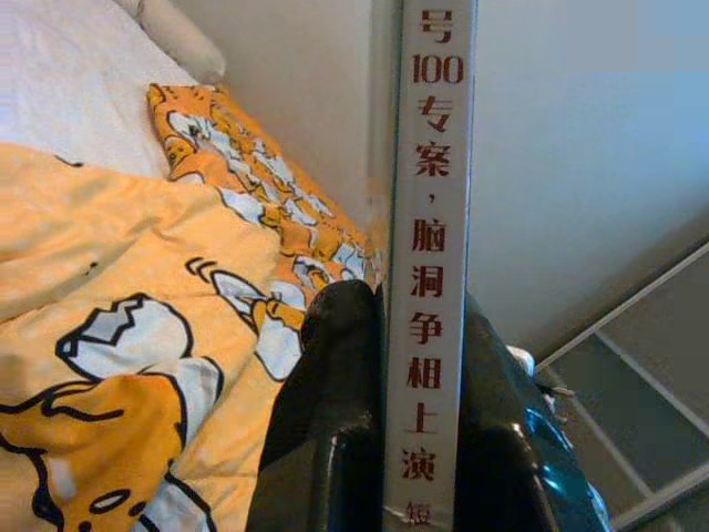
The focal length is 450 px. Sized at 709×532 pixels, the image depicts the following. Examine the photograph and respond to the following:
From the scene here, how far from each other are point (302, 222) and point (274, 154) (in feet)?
1.171

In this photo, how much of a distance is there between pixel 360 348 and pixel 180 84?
4.085 feet

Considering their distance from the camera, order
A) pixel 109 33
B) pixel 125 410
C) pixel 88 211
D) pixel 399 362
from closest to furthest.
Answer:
pixel 399 362 → pixel 125 410 → pixel 88 211 → pixel 109 33

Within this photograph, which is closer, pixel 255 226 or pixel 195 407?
pixel 195 407

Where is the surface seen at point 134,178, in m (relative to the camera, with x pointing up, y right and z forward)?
(0.114, -0.284, 0.565)

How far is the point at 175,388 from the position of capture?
0.380m

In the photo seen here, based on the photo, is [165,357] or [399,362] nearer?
[399,362]

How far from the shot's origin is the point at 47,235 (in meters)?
0.402

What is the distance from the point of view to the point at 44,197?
0.433 m

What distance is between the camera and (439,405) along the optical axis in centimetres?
6.1

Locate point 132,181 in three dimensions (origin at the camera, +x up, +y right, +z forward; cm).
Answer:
(10.9, -28.3, 55.8)

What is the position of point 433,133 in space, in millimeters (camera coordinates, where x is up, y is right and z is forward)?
(19, 10, 63)

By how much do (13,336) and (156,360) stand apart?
0.108m

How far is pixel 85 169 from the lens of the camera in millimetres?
508

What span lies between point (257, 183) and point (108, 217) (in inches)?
21.81

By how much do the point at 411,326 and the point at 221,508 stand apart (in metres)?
0.408

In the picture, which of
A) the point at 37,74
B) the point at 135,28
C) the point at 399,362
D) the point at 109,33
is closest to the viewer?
the point at 399,362

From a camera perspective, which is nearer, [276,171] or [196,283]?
[196,283]

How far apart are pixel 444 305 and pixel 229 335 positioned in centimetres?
45.9

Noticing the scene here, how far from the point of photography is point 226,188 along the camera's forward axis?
0.761 m

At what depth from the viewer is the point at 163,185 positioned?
59.7cm

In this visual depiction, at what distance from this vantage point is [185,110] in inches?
37.79

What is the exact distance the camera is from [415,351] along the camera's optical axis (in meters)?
0.061
